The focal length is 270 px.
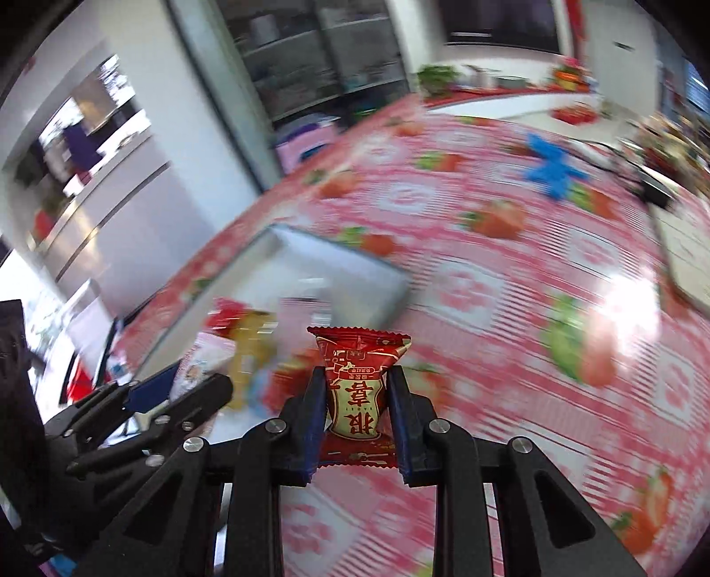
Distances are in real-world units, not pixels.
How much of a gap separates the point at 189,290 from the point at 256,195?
1005 mm

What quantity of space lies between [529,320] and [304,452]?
211 millimetres

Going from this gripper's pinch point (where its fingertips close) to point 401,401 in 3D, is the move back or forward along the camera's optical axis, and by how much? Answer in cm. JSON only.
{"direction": "back", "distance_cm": 3.7}

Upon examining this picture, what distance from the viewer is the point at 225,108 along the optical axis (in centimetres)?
80.1

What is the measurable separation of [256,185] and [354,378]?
4.074 ft

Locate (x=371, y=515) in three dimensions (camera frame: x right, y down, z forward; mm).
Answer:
(9, 147, 148)

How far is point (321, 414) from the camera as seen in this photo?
0.296ft

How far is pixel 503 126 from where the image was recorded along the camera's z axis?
440 millimetres

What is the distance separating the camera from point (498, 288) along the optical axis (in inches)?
9.02

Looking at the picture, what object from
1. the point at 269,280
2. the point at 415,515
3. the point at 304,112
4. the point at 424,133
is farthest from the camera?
the point at 304,112

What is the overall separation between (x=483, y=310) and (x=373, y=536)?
20.2 cm

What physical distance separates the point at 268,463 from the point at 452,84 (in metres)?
2.246

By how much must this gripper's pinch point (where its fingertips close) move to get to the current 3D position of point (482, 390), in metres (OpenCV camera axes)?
(0.092, 0.029, 0.054)

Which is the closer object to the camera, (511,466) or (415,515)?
(511,466)

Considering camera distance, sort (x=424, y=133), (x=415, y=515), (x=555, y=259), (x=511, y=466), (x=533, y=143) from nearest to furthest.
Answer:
(x=511, y=466), (x=415, y=515), (x=555, y=259), (x=533, y=143), (x=424, y=133)

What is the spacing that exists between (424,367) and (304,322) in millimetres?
103

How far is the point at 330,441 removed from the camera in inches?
3.98

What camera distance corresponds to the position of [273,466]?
0.209ft

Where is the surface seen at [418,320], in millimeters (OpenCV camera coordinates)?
(53, 15, 234)

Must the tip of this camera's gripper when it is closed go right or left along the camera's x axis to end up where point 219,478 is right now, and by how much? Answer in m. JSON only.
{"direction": "left", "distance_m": 0.043}

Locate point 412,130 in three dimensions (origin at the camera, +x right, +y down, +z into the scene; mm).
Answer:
(117, -372, 497)

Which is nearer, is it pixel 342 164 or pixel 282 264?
pixel 282 264

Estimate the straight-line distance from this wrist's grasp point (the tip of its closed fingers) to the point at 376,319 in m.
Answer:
0.084

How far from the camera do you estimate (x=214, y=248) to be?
0.315 m

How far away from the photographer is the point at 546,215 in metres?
0.266

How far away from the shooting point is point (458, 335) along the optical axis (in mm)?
215

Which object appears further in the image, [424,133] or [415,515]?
[424,133]
